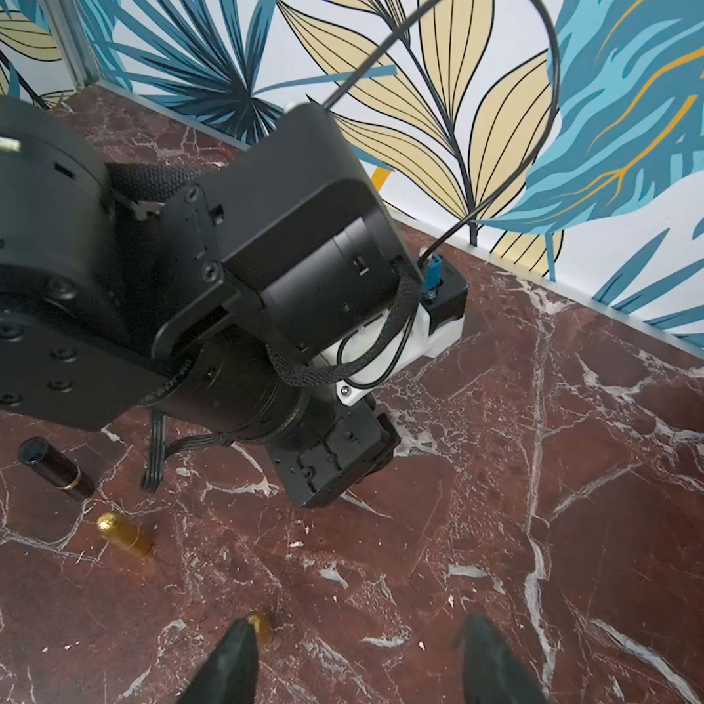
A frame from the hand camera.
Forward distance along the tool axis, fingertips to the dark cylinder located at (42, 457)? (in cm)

Approximately 19.5 centimeters.

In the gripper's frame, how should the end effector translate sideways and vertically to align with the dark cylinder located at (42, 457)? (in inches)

Left 8.8 inches, then down 3.6 inches.

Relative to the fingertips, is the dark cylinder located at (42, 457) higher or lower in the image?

Higher.

